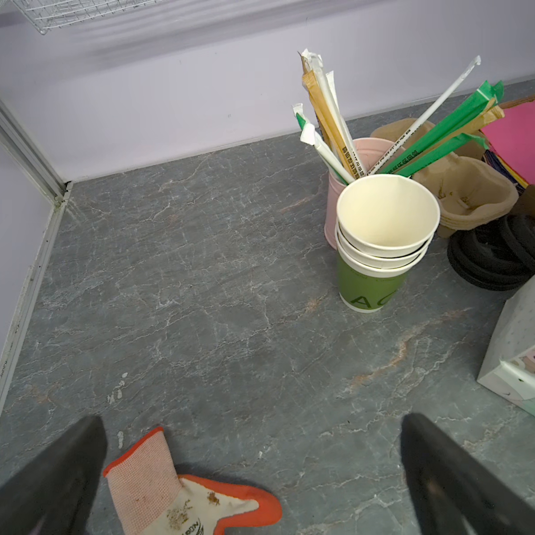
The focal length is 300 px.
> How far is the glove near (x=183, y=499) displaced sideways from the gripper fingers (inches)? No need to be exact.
About 2 inches left.
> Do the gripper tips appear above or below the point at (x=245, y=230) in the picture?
In the picture, the gripper tips are below the point at (x=245, y=230).
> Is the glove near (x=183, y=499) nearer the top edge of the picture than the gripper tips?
No.
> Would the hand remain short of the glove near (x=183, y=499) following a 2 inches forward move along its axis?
yes
